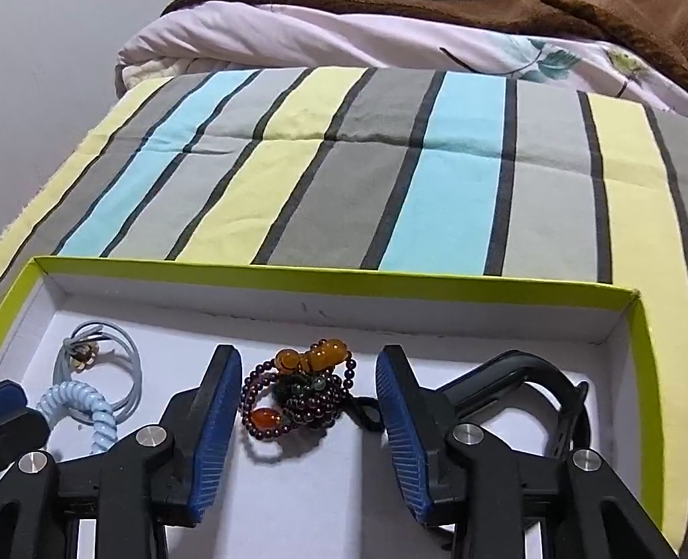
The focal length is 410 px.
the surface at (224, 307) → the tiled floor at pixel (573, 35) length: not in the image
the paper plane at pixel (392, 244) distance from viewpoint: no paper plane in this image
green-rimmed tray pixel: (328, 277)
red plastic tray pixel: not found
